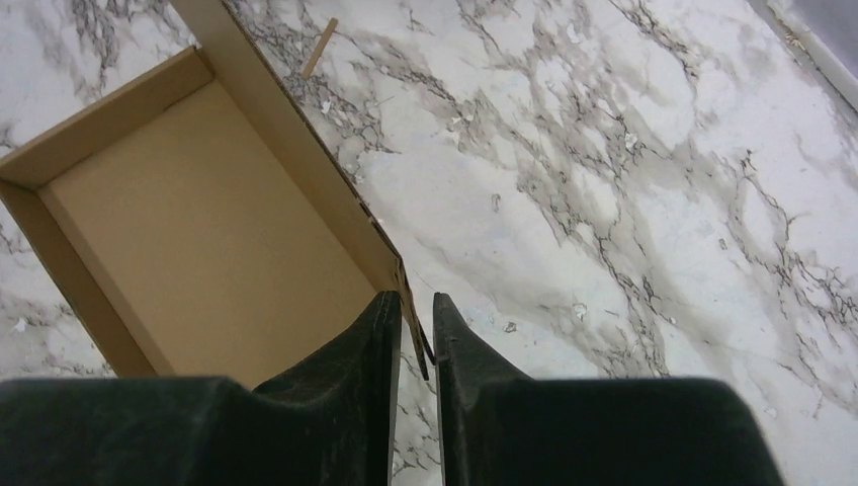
### Does a 0.2 m forward stroke of the gripper carry the fingertips past the box at x=219, y=255?
Yes.

### Seen in this image, does the small wooden stick at x=332, y=24 lie right or left of the gripper?
Left.

### How should the gripper move laterally to line up with the box at x=219, y=255: to the right or to the left?
Left.

### Does the gripper overshoot the small wooden stick at x=332, y=24 with its fingertips when it advances 0.44 m in its pointing direction?
Yes.

